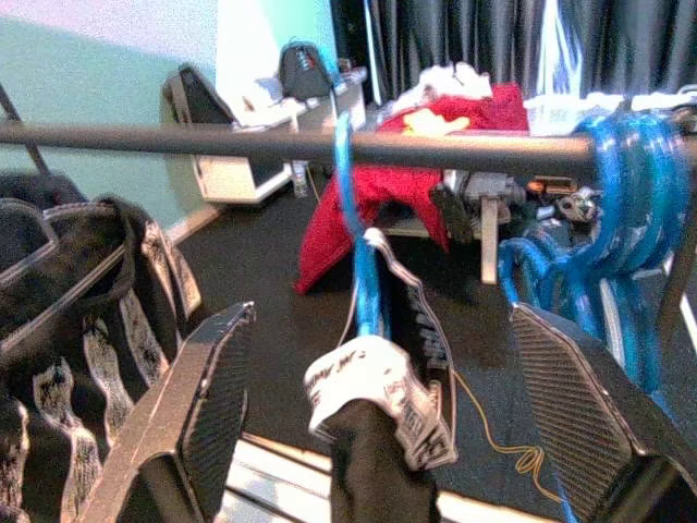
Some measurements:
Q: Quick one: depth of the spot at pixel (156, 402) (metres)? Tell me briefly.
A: About 0.076 m.
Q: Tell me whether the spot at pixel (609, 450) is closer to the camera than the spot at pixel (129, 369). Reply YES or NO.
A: YES
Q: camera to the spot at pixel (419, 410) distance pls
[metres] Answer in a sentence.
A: It's about 0.200 m away.
